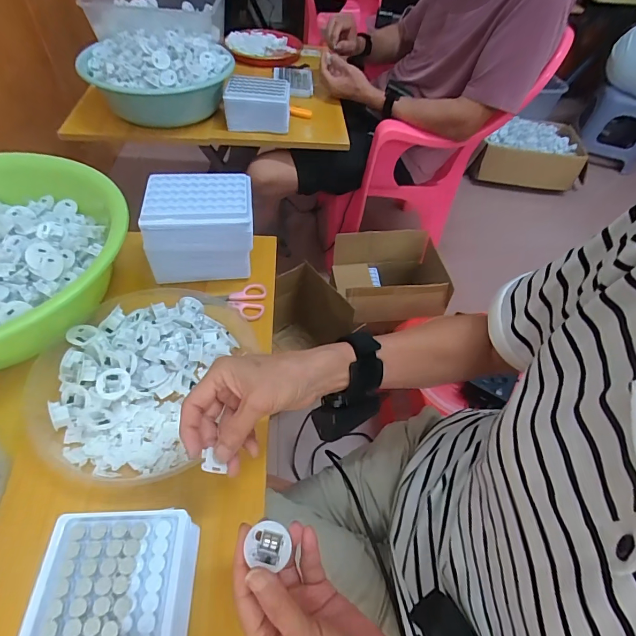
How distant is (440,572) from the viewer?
0.326 meters

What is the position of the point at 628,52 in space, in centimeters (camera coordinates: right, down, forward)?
(140.0, -119.7, 173.6)

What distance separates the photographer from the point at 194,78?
70.4 centimetres

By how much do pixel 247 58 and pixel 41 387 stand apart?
2.996 feet

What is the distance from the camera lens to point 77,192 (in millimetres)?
531

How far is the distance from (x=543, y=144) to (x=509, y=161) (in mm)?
178

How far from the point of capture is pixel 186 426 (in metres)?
0.300

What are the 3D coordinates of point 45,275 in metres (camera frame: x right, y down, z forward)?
(-0.314, -0.049, 0.444)

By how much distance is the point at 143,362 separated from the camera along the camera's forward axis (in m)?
0.438

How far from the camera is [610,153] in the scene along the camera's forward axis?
1.767m

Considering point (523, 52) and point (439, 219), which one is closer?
point (523, 52)

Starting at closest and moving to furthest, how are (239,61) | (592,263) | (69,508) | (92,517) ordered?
(592,263)
(92,517)
(69,508)
(239,61)

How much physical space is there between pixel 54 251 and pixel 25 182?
14.6cm

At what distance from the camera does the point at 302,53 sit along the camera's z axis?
1.054m

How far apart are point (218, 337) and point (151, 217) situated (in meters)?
0.156

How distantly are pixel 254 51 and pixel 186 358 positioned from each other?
96.9 centimetres

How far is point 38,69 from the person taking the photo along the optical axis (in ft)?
3.580

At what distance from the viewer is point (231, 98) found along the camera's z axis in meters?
0.744

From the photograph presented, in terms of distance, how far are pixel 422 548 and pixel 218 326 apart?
0.322 meters

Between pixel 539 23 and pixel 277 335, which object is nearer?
pixel 539 23

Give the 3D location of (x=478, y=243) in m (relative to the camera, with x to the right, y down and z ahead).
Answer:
(0.606, -0.281, 1.449)

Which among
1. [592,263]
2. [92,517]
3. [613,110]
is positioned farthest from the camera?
[613,110]

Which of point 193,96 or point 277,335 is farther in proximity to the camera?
point 277,335
